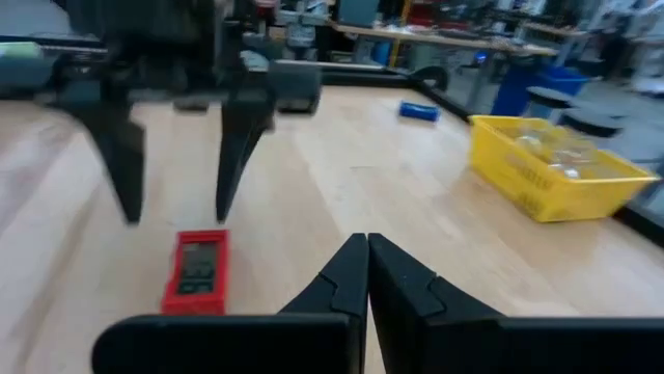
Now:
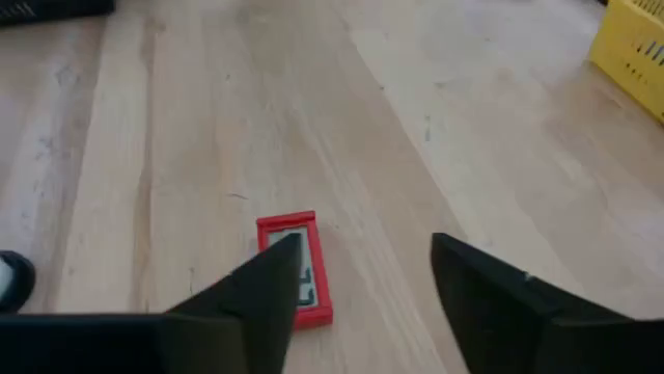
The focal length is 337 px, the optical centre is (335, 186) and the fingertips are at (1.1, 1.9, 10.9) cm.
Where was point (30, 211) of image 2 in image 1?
out of view
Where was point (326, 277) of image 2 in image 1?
[225, 276]
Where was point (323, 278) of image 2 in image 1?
[222, 276]
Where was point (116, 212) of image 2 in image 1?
[52, 225]
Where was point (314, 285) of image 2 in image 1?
[214, 280]
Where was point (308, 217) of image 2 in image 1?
[221, 232]
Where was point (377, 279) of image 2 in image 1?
[271, 283]
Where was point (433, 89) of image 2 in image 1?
[348, 170]
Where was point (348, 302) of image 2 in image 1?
[243, 297]
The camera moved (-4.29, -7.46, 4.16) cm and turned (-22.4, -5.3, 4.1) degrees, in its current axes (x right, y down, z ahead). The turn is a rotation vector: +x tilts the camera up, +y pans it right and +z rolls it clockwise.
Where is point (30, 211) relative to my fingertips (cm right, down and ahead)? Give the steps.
In image 1: out of view, so can't triangulate
Estimated depth ≈ 21.4 cm
Right of the camera ≈ -19.6 cm
Down from the camera ≈ 1.6 cm
From the fingertips = (right, down, depth) - fingertips = (-19.6, 1.6, 21.4) - (1.1, 1.9, 10.9) = (-20.7, -0.3, 10.5) cm
Is that point where the fingertips would close? no
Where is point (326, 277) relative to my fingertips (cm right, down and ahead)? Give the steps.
In image 1: (225, 276)
Lens distortion: small
Corrected for the turn = (225, 276) rotated by (22.4, 5.3, -4.1) degrees = (263, 148)
Disparity in y = 148 - 277 = -129 px
Pixels from centre = 148 - 186 = -38 px
Depth = (focal length * move down - pixels from centre * move ahead) / disparity = (337 * (-7.46) - (-38) * 4.16) / (-129) = (-2514.02 - (-158.08)) / (-129) = -2355.94 / (-129) = 18.3 cm
Right of the camera = (x - centre x) * depth / focal length = (326 - 335) * 18.3 / 337 = -0.5 cm
Down from the camera = (y - centre y) * depth / focal length = (277 - 186) * 18.3 / 337 = 4.9 cm
From the fingertips = (right, down, depth) - fingertips = (-0.5, 4.9, 18.3) - (1.1, 1.9, 10.9) = (-1.6, 3.0, 7.4) cm
Is that point where the fingertips would close? no
